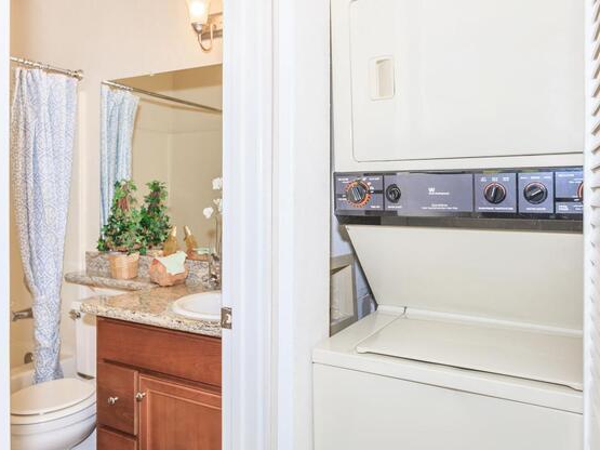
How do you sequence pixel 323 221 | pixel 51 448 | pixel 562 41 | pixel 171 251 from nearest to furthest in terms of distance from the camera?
1. pixel 562 41
2. pixel 323 221
3. pixel 51 448
4. pixel 171 251

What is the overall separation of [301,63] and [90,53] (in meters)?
2.03

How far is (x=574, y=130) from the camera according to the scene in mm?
1097

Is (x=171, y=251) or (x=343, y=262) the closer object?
(x=343, y=262)

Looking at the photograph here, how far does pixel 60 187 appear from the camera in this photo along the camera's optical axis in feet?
8.80

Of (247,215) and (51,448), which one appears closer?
(247,215)

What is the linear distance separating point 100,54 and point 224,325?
213 centimetres

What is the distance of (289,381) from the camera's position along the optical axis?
123 cm

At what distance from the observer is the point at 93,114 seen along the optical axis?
2805 mm

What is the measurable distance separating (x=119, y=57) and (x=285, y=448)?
89.3 inches

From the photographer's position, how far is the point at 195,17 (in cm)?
240

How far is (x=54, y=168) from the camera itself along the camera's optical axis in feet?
8.72

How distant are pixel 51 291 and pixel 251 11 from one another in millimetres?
2091

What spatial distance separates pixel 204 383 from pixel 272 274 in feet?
2.06

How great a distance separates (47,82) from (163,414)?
1873mm

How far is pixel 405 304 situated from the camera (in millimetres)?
1554

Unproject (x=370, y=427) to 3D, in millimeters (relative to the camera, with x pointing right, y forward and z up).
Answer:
(173, 1218, -497)

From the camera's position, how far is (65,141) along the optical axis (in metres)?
2.71

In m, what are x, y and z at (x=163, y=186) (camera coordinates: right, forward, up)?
(-0.72, 2.67, 0.20)

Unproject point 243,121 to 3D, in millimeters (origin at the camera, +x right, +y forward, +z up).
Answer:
(-132, 1179, 244)

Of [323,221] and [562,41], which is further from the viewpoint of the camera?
[323,221]

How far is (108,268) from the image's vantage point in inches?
107

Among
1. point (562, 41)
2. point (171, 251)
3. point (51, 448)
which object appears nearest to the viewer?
point (562, 41)
